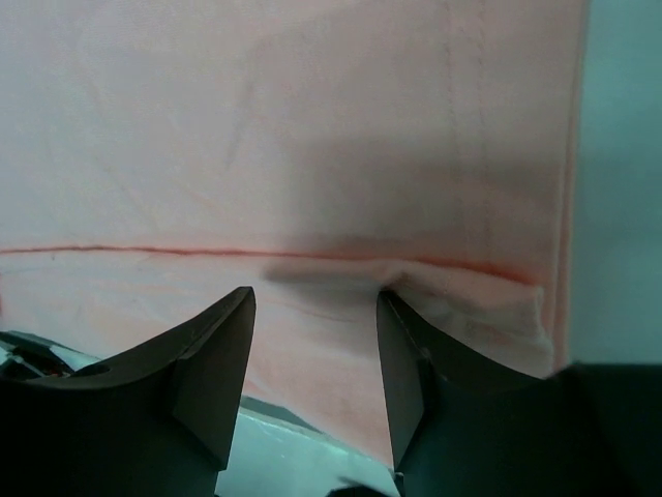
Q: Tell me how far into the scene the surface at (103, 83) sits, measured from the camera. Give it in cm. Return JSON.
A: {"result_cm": 13.7}
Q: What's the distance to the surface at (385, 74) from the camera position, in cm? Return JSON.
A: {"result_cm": 9.5}
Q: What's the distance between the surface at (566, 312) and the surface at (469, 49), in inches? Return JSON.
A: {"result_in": 3.2}
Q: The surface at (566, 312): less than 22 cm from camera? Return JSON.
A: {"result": true}
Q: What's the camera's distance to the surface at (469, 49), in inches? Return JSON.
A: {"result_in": 3.3}
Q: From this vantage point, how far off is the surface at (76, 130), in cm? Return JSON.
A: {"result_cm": 16.2}
